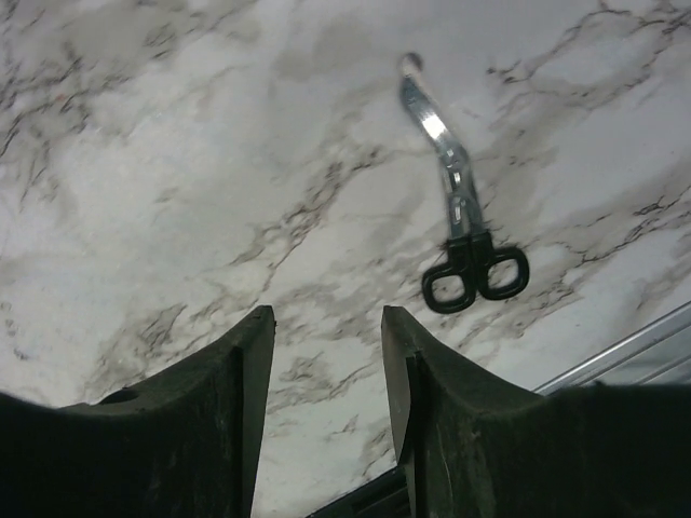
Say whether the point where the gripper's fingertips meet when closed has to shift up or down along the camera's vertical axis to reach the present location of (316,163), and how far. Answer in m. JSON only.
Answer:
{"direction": "up", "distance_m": 0.067}

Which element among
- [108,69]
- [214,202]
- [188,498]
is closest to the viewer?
[188,498]

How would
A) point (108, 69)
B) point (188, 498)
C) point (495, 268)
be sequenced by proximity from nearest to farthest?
point (188, 498) < point (108, 69) < point (495, 268)

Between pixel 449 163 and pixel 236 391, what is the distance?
16.3 cm

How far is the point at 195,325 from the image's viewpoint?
25.5cm

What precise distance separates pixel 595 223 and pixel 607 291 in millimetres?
50

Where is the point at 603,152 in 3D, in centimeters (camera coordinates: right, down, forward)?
(13.2, -5.6, 21.7)

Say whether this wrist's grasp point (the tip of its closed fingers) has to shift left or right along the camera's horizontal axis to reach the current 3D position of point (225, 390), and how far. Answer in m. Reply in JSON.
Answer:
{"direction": "left", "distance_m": 0.018}

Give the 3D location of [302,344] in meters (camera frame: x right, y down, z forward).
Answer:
(-0.028, 0.052, 0.266)

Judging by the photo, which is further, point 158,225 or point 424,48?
point 158,225

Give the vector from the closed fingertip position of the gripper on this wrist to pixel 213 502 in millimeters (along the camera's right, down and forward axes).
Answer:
(-18, 27, -71)

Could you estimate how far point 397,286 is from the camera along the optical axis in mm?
249

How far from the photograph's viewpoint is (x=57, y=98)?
0.191 m

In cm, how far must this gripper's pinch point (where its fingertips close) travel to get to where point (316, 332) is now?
11.7

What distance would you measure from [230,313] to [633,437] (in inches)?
9.39

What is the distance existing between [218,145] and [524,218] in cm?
16.5

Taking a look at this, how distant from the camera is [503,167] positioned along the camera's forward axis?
21.8cm

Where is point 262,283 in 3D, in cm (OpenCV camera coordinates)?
(-4.8, 1.3, 24.3)

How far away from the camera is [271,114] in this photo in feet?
0.656

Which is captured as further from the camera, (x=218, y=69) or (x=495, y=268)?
(x=495, y=268)

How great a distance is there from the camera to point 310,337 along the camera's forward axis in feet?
0.865

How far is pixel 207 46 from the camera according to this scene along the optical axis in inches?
7.27

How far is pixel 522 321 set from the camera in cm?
26.7

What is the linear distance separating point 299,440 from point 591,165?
25.8cm

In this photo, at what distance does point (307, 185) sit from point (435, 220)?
2.81 inches

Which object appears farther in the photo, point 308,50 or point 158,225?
point 158,225

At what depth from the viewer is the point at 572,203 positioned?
23.0 cm
